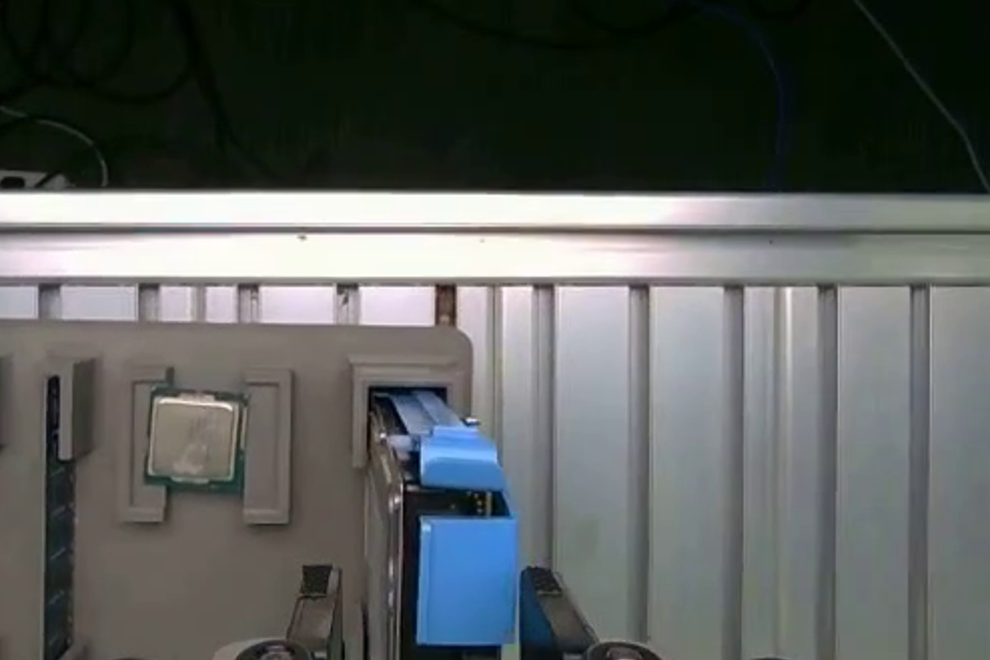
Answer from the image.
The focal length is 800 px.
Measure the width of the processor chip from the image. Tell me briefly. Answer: About 1.4 inches across.
